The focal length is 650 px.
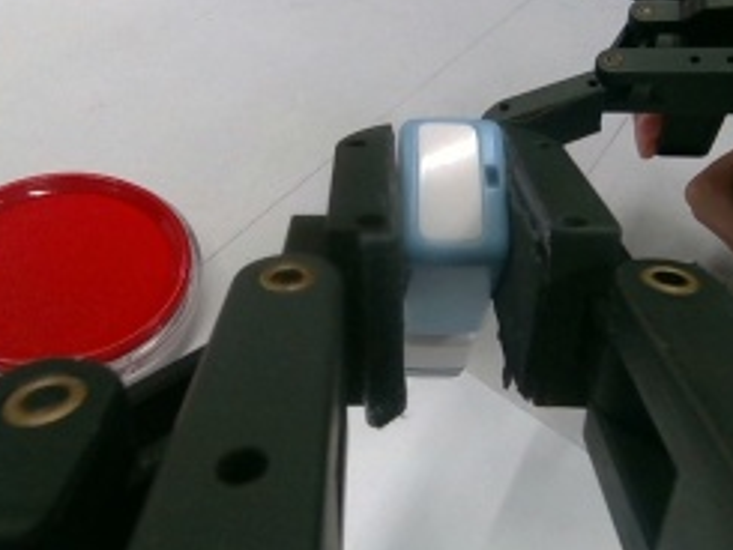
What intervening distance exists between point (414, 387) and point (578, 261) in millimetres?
137

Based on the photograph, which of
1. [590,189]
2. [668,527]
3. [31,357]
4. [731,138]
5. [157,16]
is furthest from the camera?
[731,138]

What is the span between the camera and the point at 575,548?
0.621 ft

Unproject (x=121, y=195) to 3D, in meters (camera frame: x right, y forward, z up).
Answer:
(-0.082, 0.220, 0.027)

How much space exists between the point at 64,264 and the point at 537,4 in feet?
1.087

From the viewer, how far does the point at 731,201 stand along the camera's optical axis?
0.728 feet

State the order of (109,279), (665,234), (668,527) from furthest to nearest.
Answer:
1. (665,234)
2. (109,279)
3. (668,527)

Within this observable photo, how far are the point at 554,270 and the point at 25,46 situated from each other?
0.282 meters

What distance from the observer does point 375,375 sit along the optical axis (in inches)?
3.60

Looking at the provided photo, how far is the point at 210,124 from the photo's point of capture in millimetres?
274

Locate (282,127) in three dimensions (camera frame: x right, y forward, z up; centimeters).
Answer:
(-3.6, 28.3, 6.5)

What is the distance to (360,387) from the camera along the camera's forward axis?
0.304 ft

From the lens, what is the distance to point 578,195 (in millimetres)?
90

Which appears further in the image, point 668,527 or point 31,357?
point 31,357

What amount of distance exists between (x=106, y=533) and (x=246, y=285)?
3.0cm

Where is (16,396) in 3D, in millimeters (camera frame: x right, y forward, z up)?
(-33, 62, -11)

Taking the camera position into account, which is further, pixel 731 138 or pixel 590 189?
pixel 731 138

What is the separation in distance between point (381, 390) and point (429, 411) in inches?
4.74

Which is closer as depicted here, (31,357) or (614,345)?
(614,345)

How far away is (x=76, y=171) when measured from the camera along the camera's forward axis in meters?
0.243

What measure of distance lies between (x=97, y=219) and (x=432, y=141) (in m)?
0.146

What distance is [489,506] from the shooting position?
0.193 metres

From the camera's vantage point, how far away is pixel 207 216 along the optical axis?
241mm
